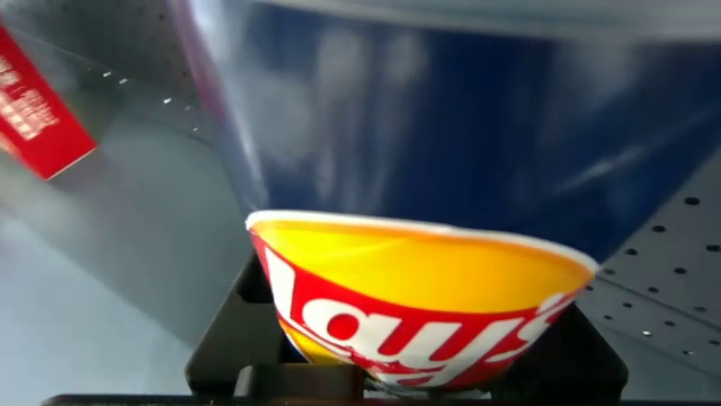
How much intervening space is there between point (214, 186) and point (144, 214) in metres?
0.075

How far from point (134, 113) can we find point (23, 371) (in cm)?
29.4

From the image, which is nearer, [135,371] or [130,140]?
[135,371]

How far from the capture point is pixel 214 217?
374 mm

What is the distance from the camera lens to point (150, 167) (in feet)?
1.367

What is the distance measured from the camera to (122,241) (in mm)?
364

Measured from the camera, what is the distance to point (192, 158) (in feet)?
1.374

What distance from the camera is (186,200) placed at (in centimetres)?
38.9

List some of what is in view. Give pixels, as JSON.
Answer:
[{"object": "held can", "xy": [417, 282]}]

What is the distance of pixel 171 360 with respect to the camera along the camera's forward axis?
293 millimetres

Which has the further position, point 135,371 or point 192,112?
point 192,112

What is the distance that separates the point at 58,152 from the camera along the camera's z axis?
15.48 inches

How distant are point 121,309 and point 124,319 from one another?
0.011 meters

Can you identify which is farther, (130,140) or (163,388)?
(130,140)

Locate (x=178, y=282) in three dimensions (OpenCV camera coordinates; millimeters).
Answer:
(-161, 72, 334)

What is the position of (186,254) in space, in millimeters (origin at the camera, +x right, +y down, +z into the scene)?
(-162, 48, 350)

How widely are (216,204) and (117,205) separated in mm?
110

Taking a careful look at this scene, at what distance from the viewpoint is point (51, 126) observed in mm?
375
